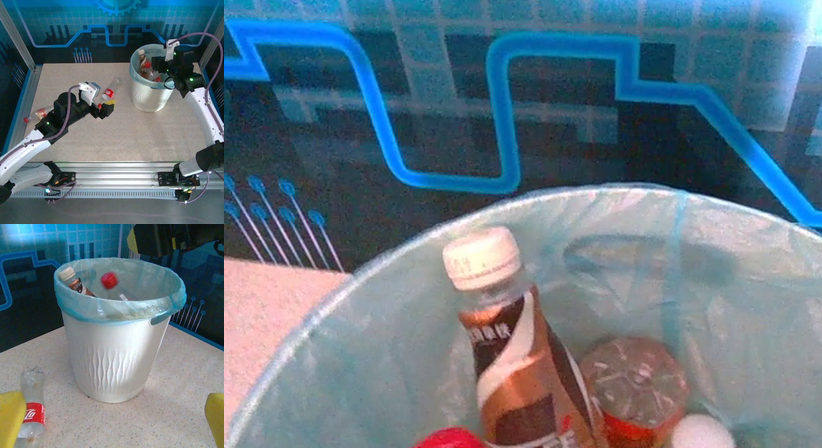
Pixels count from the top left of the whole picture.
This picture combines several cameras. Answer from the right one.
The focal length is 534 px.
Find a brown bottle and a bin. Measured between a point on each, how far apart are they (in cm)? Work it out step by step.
Brown bottle: at (530, 401), depth ~ 23.3 cm
Bin: at (795, 347), depth ~ 24.6 cm
Gap in the image plane ~ 12.4 cm
Depth gap = 24.6 - 23.3 = 1.3 cm
Straight-line distance = sqrt(gap in the image plane**2 + depth gap**2) = sqrt(12.4**2 + 1.3**2) = 12.5 cm
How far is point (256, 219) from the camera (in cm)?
60.2
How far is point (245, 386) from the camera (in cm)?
53.8
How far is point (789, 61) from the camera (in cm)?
36.6
